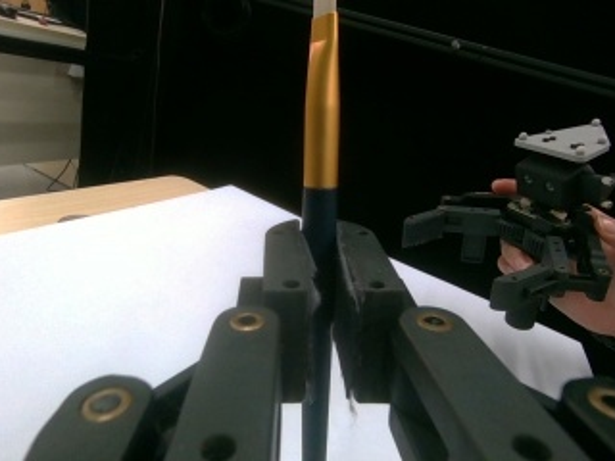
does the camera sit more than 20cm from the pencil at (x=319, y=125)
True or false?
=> false
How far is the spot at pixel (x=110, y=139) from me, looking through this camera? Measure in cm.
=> 130.0cm
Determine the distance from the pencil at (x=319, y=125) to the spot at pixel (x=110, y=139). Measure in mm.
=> 1391mm
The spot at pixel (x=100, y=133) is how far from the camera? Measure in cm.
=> 126.5cm
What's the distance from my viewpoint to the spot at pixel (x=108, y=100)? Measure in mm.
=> 1231mm
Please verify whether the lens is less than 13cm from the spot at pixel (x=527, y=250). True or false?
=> false
